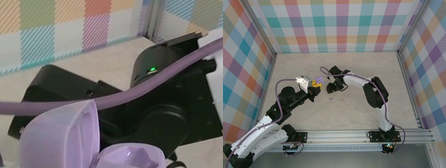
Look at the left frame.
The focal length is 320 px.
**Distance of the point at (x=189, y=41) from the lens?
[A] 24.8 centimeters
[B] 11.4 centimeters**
A

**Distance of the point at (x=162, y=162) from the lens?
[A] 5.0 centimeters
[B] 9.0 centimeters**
B

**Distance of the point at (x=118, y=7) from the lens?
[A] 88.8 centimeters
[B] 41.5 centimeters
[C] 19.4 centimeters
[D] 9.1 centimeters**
A

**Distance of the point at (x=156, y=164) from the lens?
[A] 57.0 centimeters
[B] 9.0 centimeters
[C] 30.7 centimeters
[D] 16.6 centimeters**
B

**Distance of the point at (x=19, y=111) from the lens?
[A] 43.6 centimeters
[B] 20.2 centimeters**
B

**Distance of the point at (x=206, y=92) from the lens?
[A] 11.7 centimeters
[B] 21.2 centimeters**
B

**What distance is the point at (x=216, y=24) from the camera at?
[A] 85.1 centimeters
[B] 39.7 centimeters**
A

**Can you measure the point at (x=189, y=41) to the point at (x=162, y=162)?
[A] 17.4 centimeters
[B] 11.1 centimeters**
A

